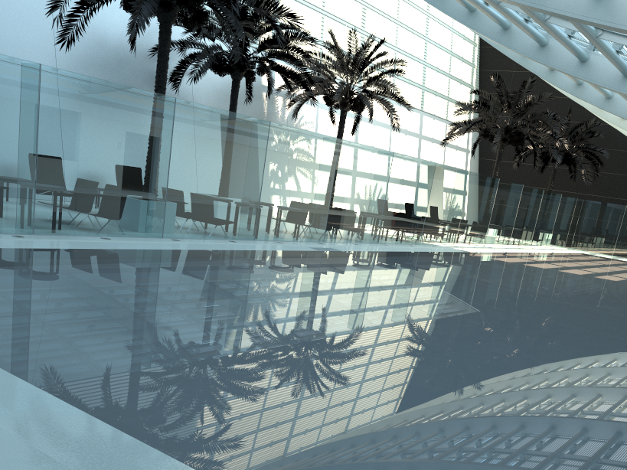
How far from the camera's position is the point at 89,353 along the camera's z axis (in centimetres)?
528

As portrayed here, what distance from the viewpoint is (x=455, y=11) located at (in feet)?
54.6

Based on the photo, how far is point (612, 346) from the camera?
30.8 feet

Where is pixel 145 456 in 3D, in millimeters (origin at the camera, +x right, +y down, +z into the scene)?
(-933, 1211, 3514)

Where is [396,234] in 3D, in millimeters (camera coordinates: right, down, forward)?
(2563, 22, 21252)

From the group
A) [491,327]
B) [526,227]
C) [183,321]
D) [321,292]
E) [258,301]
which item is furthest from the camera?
[526,227]

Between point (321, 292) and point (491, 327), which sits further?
point (321, 292)

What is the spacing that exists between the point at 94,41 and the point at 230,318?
48.2 feet

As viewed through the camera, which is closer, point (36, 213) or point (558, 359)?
point (558, 359)

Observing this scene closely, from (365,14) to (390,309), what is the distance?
80.8ft

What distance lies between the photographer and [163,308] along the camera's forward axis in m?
7.36

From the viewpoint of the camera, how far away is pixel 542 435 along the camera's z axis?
4996 mm

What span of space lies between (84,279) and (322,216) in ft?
33.0

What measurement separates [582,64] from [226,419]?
1312cm

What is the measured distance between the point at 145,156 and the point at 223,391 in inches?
344

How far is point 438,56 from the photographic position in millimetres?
37896

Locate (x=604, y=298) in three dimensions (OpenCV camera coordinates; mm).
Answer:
(6657, 1460, 15540)

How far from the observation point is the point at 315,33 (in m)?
28.6

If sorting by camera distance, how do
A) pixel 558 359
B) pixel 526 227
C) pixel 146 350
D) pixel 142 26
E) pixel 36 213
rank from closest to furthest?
pixel 146 350
pixel 558 359
pixel 36 213
pixel 142 26
pixel 526 227

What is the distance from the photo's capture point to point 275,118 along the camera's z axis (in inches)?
1029

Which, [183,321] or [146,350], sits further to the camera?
[183,321]

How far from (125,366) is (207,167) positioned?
9435 millimetres

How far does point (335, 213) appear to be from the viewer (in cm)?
1831
